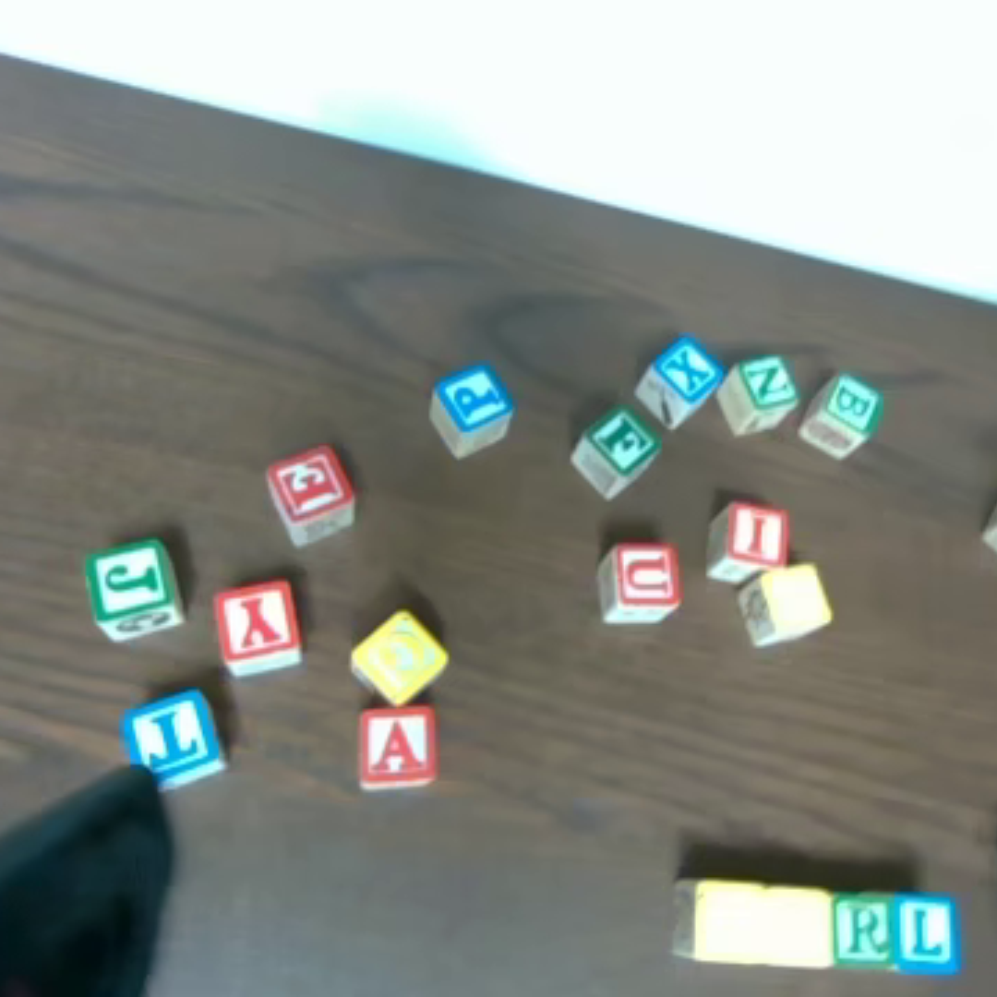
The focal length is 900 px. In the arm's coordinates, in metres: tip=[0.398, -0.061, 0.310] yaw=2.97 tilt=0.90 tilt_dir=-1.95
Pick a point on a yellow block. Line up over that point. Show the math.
Yellow block: pixel (397, 660)
Going straight down, the gripper lands at: (380, 871)
Offset right in the image ≈ -0.003 m
Offset up in the image ≈ 0.083 m
Image right, in the arm's axes = (cos(yaw), sin(yaw)) = (cos(2.97), sin(2.97)) = (-0.985, 0.171)
Image up, in the arm's axes = (-sin(yaw), cos(yaw)) = (-0.171, -0.985)
Move = offset right × image right + offset up × image up = -0.003 × (-0.985, 0.171) + 0.083 × (-0.171, -0.985) = (-0.011, -0.082) m
New position = tip + move = (0.398, -0.061) + (-0.011, -0.082) = (0.387, -0.143) m
Length of the move = √((-0.011)² + (-0.082)²) = 0.083 m
Lined up already (within 0.02 m)? 0.083 ≥ 0.02, so no
